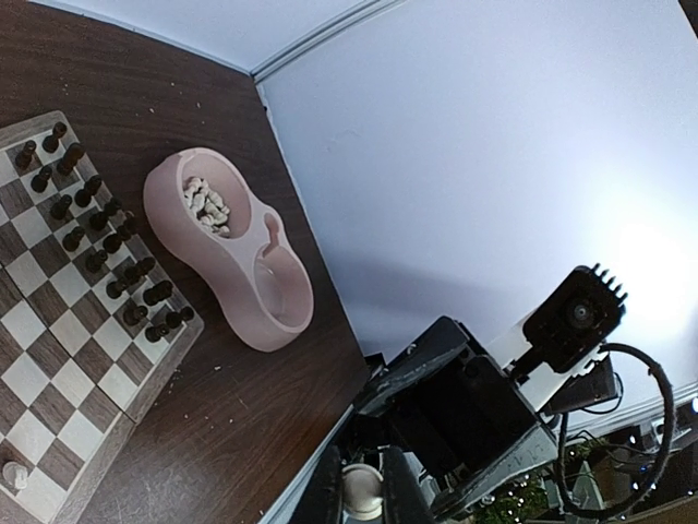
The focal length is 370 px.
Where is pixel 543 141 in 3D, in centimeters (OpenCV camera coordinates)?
(35.2, -25.1, 61.3)

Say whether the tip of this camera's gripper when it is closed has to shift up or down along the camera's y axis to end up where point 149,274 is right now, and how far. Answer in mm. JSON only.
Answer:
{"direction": "up", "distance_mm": 51}

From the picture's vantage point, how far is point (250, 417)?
0.417 m

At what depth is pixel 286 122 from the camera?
78.5 cm

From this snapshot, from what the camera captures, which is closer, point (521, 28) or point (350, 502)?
point (350, 502)

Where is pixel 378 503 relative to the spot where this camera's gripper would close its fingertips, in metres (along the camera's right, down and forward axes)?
(0.005, 0.015, 0.001)

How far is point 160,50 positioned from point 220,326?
1.499 feet

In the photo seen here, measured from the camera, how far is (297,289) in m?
0.550

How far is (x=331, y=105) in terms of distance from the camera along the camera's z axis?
744 millimetres

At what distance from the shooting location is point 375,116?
2.350 ft

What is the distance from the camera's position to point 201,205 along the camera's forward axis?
44.4 cm

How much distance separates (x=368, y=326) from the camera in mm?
794

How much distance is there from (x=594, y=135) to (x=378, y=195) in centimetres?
45.8

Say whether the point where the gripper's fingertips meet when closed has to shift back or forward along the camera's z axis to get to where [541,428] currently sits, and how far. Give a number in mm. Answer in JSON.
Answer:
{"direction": "forward", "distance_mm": 66}

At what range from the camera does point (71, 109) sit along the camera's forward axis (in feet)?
0.986

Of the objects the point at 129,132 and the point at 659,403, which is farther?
the point at 659,403

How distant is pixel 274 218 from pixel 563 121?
0.563m

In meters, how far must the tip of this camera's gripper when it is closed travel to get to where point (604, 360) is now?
0.211

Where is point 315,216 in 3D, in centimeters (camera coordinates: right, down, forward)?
(-9.6, -12.3, 79.5)

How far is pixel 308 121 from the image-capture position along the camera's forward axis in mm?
768

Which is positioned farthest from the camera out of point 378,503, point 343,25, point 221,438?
point 343,25

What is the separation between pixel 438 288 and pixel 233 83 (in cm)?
58.9

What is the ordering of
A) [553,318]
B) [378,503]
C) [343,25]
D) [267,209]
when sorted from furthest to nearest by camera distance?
1. [343,25]
2. [267,209]
3. [553,318]
4. [378,503]

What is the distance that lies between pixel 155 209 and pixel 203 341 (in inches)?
6.42

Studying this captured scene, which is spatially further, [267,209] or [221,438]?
[267,209]

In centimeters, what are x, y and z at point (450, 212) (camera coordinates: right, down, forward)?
(17.9, -11.9, 69.9)

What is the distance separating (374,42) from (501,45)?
26.8 centimetres
